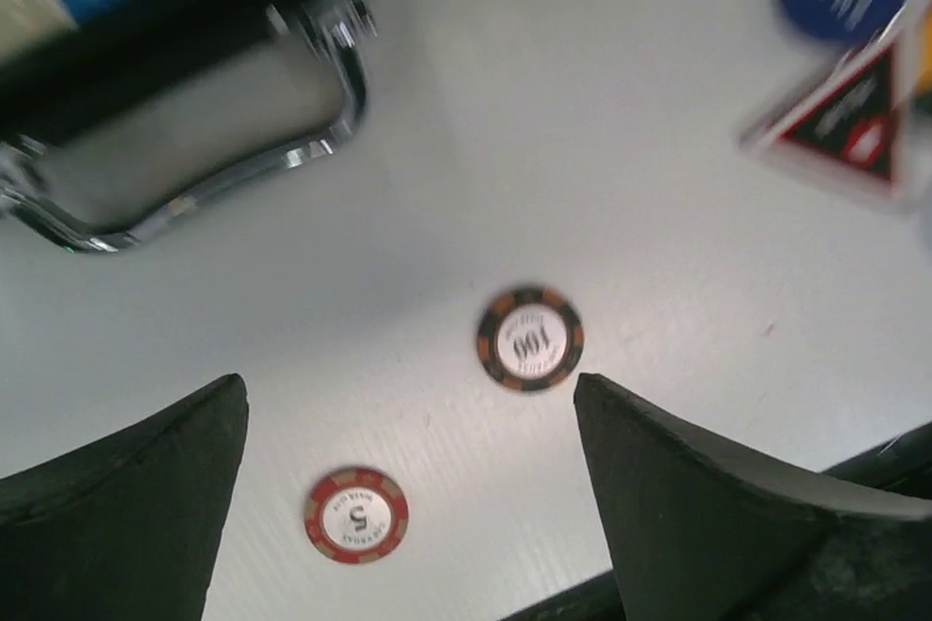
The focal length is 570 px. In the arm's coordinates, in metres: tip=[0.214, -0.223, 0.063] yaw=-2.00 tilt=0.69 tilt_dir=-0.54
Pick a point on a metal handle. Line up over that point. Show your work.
Metal handle: at (81, 237)
Where the gripper would land: (397, 336)
Offset right in the image ~ -0.101 m
Offset up in the image ~ 0.037 m
Image right, in the arm's axes = (cos(yaw), sin(yaw)) = (cos(-2.00), sin(-2.00)) = (-0.416, -0.909)
Image up, in the arm's axes = (-sin(yaw), cos(yaw)) = (0.909, -0.416)
Move = offset right * image right + offset up * image up = -0.101 * (-0.416, -0.909) + 0.037 * (0.909, -0.416) = (0.076, 0.076) m
New position = tip + move = (0.214, -0.223) + (0.076, 0.076) = (0.290, -0.147) m
Length of the move = sqrt(0.076**2 + 0.076**2) = 0.107 m
Lined up to begin with (within 0.02 m)? 0.107 >= 0.02, so no
